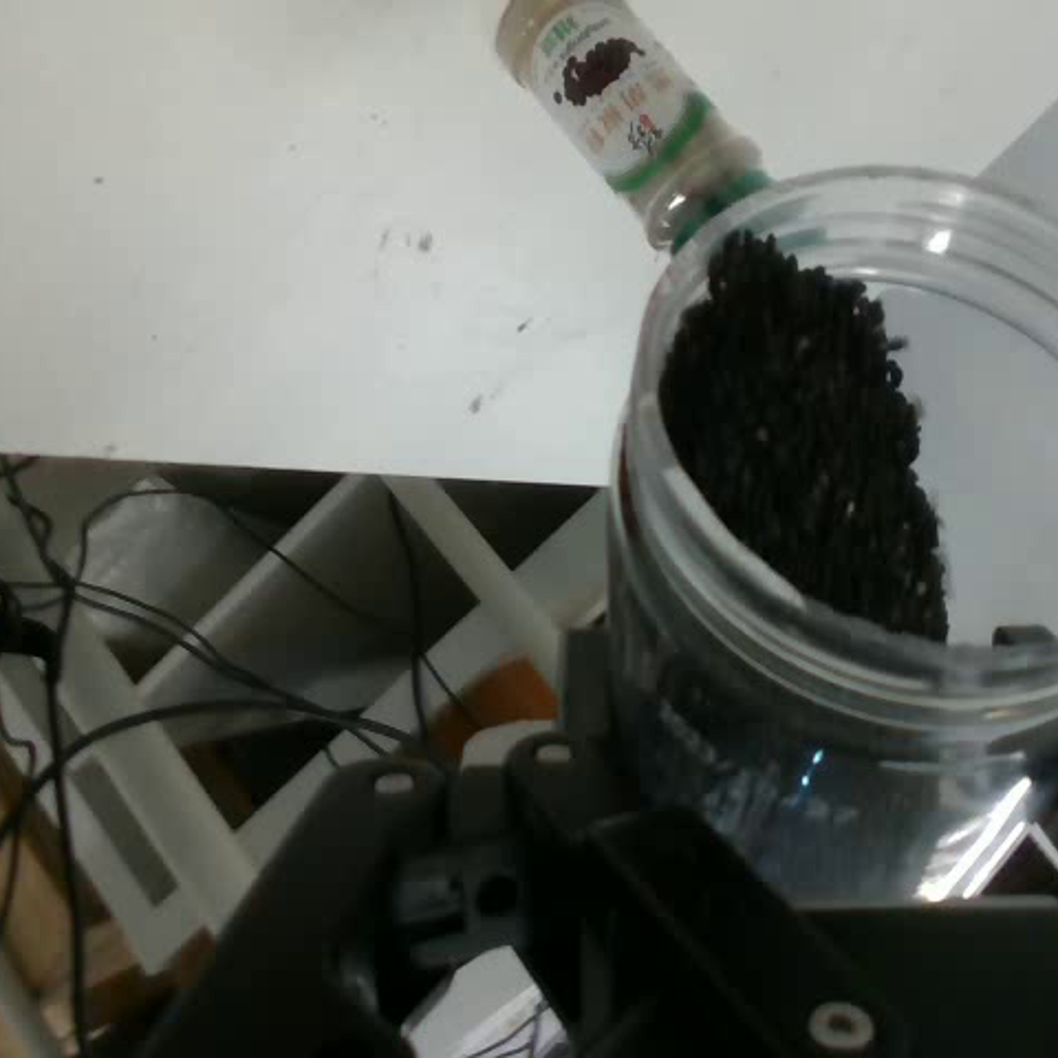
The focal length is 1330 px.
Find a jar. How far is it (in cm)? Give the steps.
Position in the image: (600, 76)
Edges: (575, 145), (675, 62)
Span in pixels = √((675 − 575)² + (145 − 62)²) = 130 px
Physical span ≈ 3.4 cm
Distance from the camera = focal length × physical span / span in pixels = 1330 × 3.4 / 130 = 34.8 cm
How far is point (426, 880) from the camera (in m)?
0.132
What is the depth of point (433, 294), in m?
0.461
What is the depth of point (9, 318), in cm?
33.4
